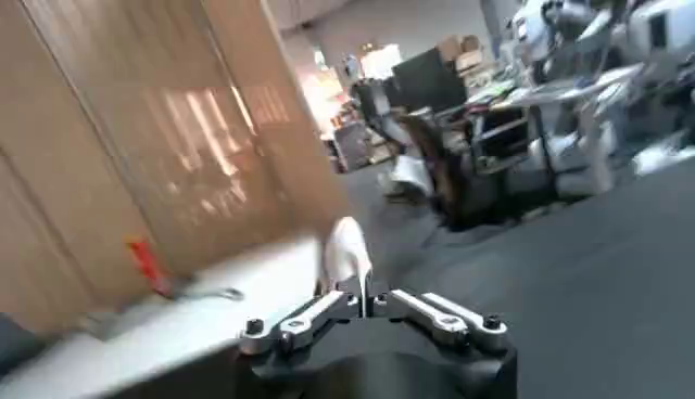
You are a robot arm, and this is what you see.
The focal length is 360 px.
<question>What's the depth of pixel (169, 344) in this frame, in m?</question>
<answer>I'd estimate 0.82 m.</answer>
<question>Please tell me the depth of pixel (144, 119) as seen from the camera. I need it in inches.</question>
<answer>51 in, roughly.</answer>
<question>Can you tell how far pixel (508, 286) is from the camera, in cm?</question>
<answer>Estimated at 52 cm.</answer>
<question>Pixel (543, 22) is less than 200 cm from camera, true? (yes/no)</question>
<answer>No</answer>
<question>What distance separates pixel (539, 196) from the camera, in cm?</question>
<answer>About 167 cm from the camera.</answer>
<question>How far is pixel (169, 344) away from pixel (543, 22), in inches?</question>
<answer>Just about 125 in.</answer>
